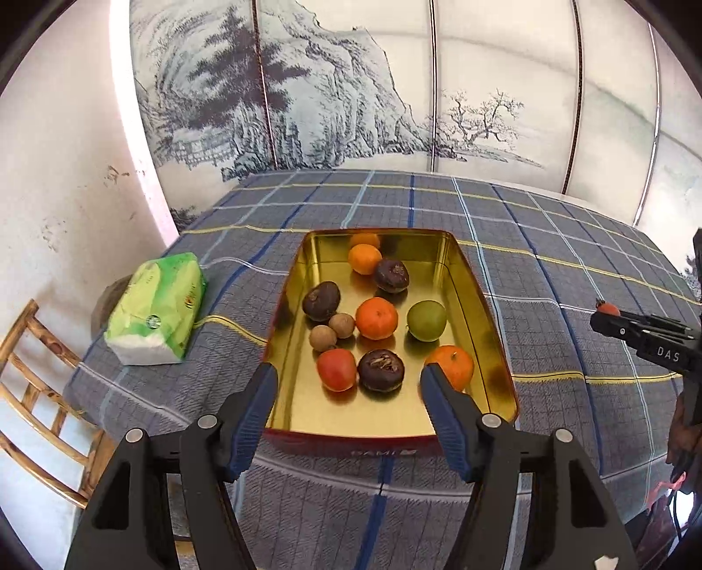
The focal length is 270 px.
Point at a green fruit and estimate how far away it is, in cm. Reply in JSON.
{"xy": [427, 320], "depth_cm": 22.9}
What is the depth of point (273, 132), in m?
0.686
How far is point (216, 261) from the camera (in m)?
0.355
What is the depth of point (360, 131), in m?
0.685
